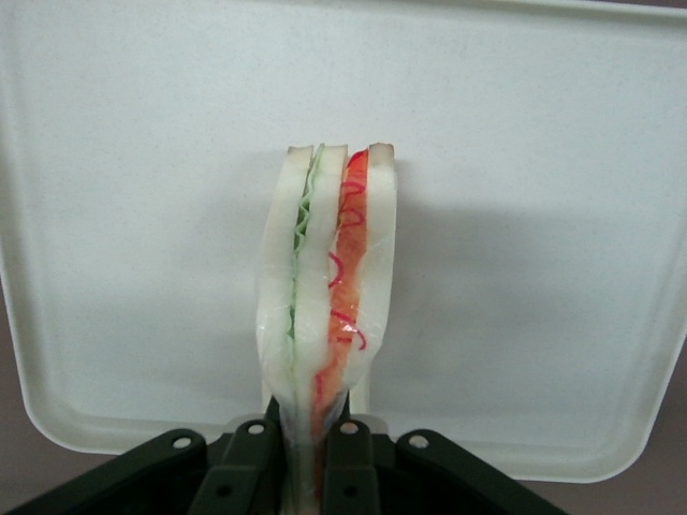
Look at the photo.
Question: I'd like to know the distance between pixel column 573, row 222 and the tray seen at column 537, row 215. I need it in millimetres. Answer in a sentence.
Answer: That's roughly 21 mm.

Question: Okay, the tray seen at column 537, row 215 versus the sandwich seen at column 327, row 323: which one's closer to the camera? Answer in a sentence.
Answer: The sandwich is closer to the camera.

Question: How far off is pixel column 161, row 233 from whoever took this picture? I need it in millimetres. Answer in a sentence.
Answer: I'd say 225 mm.

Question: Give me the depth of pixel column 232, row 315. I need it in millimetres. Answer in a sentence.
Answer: Its depth is about 240 mm.

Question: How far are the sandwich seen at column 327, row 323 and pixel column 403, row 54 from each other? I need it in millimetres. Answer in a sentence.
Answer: It comes to 141 mm.

